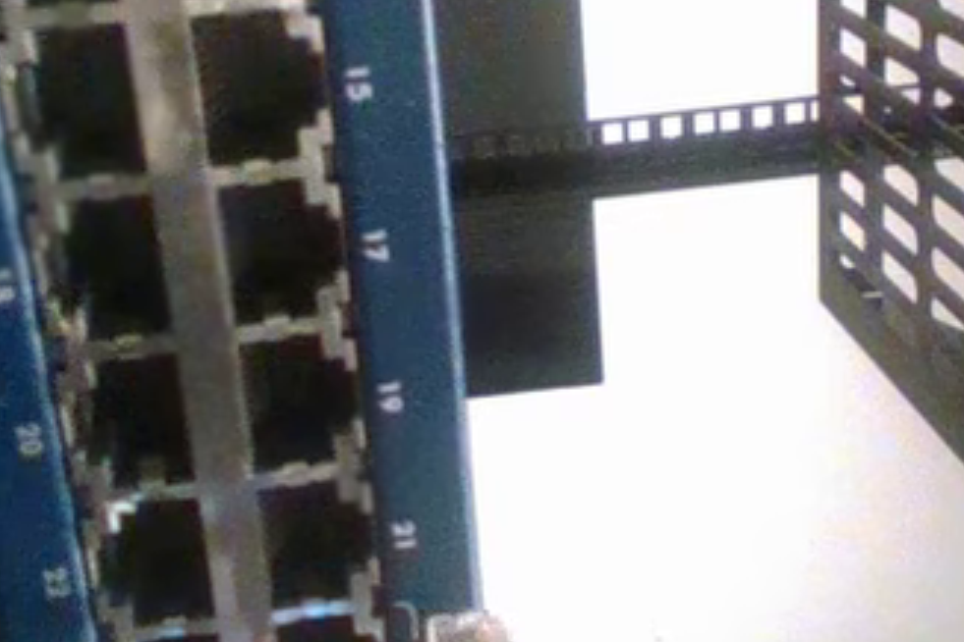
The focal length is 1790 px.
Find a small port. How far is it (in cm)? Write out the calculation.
Pixel: (260, 75)
Opposite edges: (252, 14), (271, 160)
Span in the image = sqrt((271 - 252)**2 + (160 - 14)**2) = 147 px
Real span ~ 1.2 cm
Depth = focal length * real span / span in the image = 1790 * 1.2 / 147 = 14.6 cm
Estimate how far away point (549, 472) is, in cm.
306.1
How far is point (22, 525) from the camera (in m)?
0.16
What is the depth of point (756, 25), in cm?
277.3
